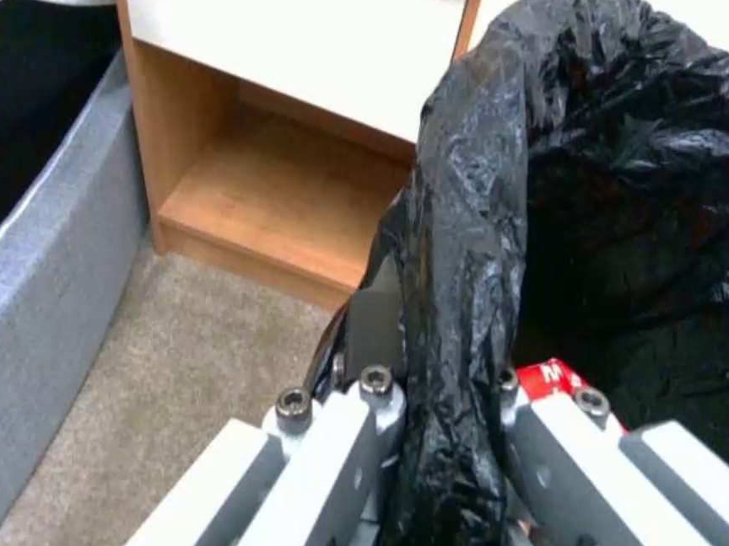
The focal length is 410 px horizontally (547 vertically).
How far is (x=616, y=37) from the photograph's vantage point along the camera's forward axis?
148 mm

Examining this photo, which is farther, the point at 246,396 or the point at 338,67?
the point at 246,396

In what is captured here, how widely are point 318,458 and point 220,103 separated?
0.780m

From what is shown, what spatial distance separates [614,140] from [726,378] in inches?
4.15

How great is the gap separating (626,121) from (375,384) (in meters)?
0.137

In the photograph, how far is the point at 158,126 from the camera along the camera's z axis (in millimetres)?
591

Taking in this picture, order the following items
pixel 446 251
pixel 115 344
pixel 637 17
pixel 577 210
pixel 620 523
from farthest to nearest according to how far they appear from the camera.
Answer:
pixel 115 344 > pixel 577 210 > pixel 637 17 > pixel 446 251 > pixel 620 523

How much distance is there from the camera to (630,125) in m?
0.164

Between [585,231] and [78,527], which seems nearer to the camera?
[585,231]

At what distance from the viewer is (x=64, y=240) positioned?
467 millimetres

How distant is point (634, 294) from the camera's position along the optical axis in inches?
8.13

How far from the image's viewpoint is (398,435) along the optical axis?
99mm

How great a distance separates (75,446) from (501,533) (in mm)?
580

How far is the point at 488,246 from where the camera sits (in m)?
0.101

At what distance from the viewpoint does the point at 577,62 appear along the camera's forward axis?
145mm

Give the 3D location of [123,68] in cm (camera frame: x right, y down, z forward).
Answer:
(-36.0, -23.0, 62.5)

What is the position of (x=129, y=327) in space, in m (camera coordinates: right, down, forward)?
(-0.343, 0.060, 0.606)

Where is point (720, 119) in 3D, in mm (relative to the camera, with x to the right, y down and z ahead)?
(138, -45, 156)

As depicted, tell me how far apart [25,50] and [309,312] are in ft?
1.426

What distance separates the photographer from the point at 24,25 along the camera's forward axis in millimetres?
470

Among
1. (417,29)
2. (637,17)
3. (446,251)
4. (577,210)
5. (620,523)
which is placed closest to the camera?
(620,523)

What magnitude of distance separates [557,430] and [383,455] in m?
0.039

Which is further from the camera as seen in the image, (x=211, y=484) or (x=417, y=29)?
(x=417, y=29)
